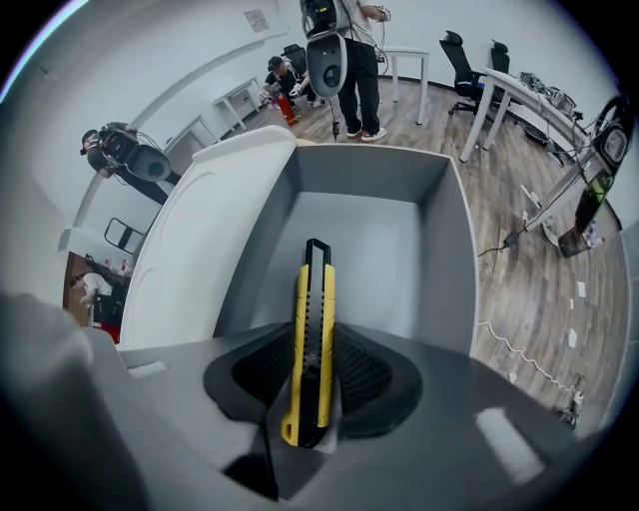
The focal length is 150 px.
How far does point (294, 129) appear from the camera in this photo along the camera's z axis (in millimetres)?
1526

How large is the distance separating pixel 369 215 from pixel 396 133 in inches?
61.48

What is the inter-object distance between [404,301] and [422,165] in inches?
3.99

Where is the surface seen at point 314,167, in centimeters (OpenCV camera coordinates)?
(-0.2, -7.4, 12.3)

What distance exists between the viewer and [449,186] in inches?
3.70

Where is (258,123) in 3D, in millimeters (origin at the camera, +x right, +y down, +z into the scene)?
(-960, -2109, 1961)

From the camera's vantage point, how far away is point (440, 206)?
0.288ft

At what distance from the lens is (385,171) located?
0.105m

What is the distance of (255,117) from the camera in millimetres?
2164

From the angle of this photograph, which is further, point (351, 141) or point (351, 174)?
point (351, 141)

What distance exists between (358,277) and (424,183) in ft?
0.304

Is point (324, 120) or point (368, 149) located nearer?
point (368, 149)

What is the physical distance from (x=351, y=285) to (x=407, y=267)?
0.047 metres

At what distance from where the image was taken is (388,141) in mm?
1052

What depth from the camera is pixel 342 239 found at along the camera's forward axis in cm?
13.1

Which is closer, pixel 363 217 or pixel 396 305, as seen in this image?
pixel 396 305

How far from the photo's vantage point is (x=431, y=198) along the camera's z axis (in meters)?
0.102
